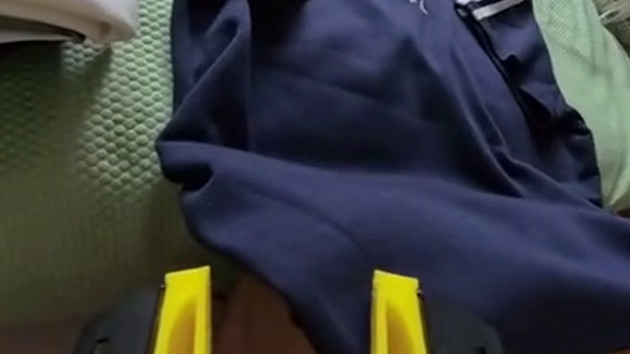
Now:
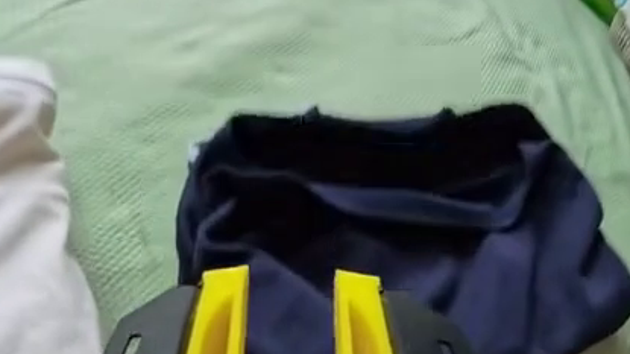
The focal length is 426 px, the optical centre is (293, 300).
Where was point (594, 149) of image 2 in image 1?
[556, 24]
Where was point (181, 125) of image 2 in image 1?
out of view
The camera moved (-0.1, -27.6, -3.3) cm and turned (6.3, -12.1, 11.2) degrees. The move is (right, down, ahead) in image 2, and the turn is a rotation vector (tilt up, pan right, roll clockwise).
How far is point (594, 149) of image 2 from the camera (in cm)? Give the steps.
Same point in image 1: (556, 24)
Lens distortion: too large to triangulate
Depth: about 56.1 cm
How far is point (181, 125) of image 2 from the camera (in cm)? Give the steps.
Same point in image 1: out of view, so can't triangulate
Depth: about 40.4 cm
